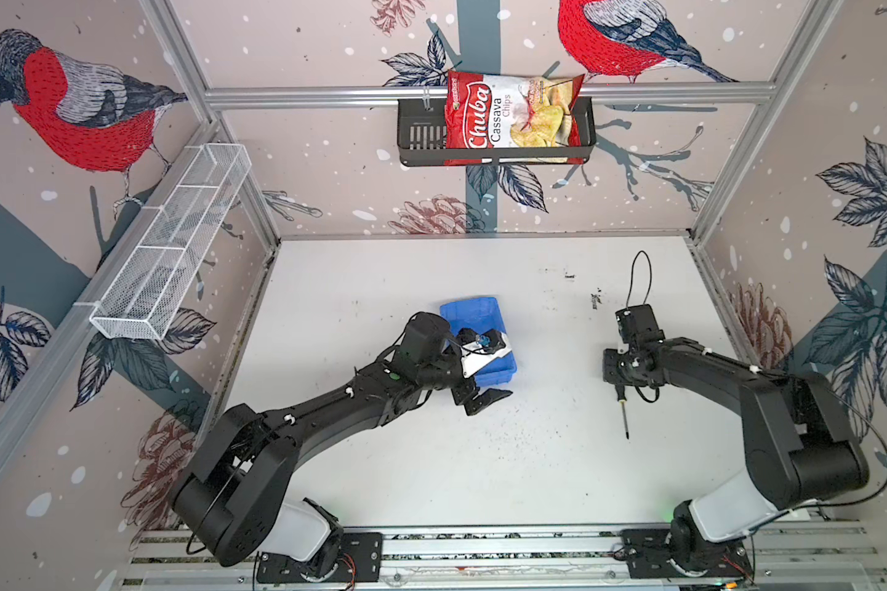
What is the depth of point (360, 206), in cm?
120.0
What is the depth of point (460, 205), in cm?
121.1
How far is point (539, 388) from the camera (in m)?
0.946
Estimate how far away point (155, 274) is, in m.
0.744
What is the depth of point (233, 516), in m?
0.421
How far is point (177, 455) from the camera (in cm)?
87.5
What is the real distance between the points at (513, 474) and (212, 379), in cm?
68.7
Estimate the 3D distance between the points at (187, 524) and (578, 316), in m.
0.850
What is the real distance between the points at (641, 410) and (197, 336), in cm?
93.9
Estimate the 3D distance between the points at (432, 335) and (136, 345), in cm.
53.6
